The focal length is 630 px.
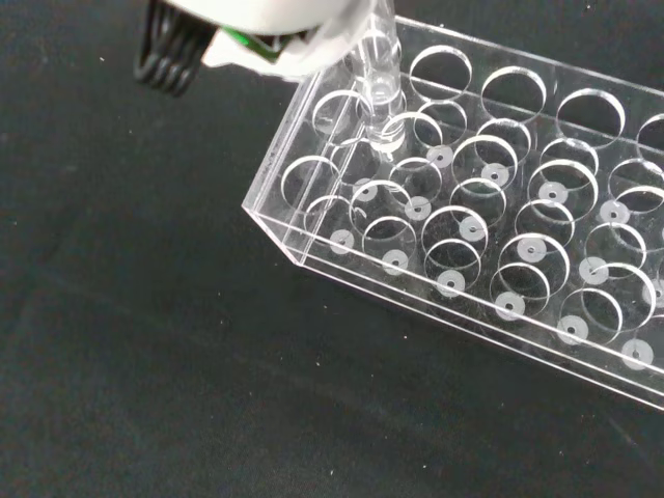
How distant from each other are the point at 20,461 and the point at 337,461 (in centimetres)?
13.1

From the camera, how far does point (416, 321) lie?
0.254m

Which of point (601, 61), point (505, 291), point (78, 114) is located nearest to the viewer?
point (505, 291)

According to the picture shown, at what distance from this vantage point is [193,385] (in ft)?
0.853

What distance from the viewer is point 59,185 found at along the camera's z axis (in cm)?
29.5

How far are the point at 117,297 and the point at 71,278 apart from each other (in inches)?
0.95

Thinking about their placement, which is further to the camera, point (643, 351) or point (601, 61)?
point (601, 61)

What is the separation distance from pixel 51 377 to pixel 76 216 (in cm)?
7.2

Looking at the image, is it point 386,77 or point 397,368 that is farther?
point 397,368

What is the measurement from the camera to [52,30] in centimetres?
31.9

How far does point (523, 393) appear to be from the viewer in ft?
0.790

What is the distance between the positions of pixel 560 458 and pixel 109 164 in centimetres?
22.7

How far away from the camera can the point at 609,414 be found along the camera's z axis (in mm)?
235

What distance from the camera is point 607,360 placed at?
238 millimetres

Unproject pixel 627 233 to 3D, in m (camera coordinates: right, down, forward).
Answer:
(0.113, -0.006, 0.247)

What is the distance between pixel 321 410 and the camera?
0.250 meters

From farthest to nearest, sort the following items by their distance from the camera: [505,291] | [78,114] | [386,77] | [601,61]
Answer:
1. [78,114]
2. [601,61]
3. [505,291]
4. [386,77]

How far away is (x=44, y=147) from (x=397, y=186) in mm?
169

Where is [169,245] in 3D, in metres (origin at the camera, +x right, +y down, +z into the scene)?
(-0.073, -0.002, 0.279)

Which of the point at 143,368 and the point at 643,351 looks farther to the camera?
the point at 143,368

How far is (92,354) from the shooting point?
0.887ft

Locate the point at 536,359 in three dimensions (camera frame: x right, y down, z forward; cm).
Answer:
(7.7, 4.2, 24.3)
